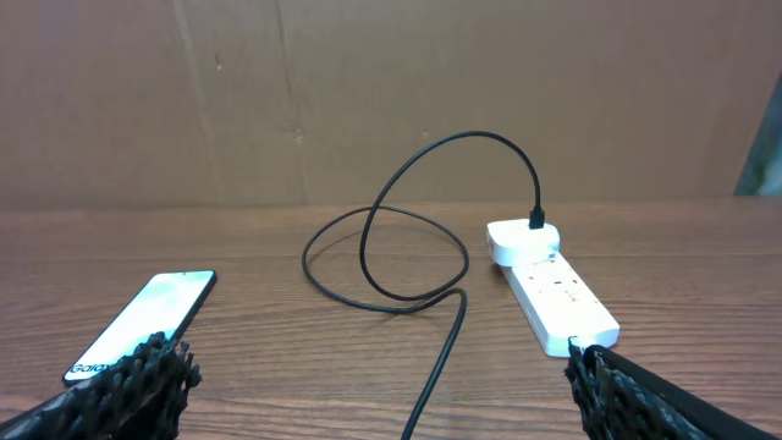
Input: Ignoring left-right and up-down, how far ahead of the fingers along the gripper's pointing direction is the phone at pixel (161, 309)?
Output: It's 0.250m.
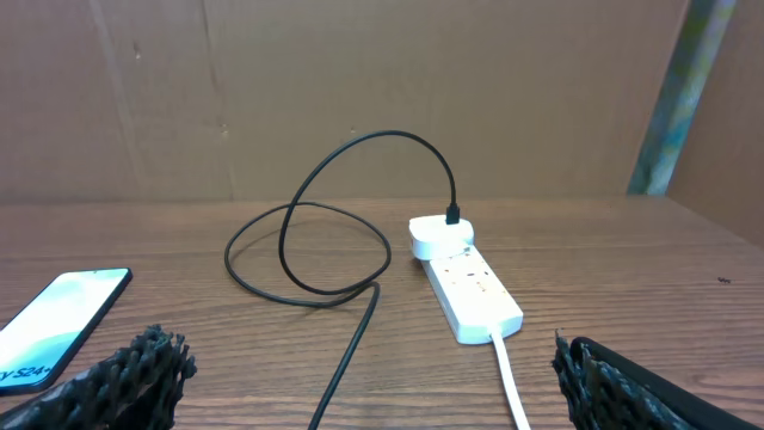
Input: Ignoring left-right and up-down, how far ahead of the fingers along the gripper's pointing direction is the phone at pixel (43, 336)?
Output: It's 0.187m.
